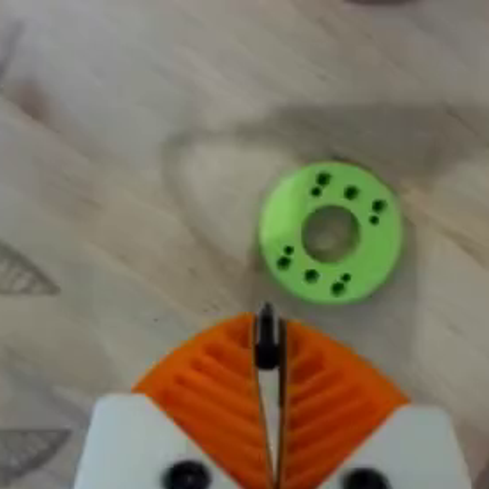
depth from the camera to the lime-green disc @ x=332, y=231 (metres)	0.42
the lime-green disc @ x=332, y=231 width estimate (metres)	0.09
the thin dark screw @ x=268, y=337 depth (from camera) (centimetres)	18
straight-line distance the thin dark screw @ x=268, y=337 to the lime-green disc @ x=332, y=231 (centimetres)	25
